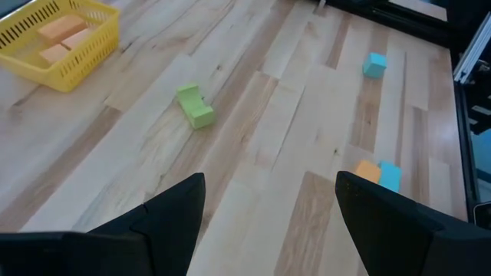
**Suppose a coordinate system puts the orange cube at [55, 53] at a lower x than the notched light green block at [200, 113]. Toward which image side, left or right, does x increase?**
right

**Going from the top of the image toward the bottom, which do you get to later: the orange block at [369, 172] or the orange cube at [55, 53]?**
the orange block

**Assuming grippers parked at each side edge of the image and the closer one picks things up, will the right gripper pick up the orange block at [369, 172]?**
yes

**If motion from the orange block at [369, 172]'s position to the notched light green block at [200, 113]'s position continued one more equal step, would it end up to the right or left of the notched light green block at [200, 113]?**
left

